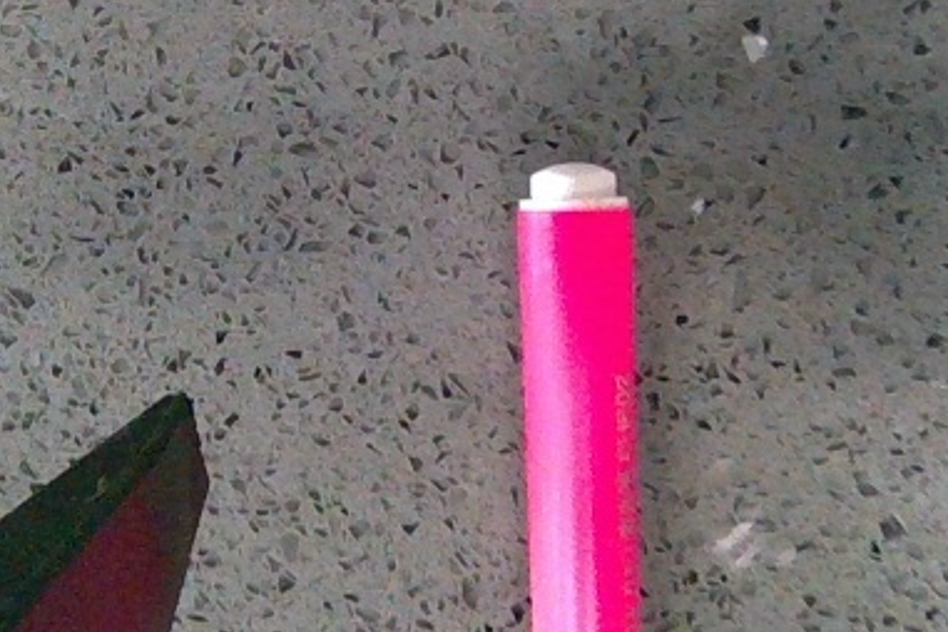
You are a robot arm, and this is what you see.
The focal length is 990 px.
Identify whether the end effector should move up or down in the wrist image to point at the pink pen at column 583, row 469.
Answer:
Down
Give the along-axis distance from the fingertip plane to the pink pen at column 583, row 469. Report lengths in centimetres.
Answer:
Approx. 2.2 cm
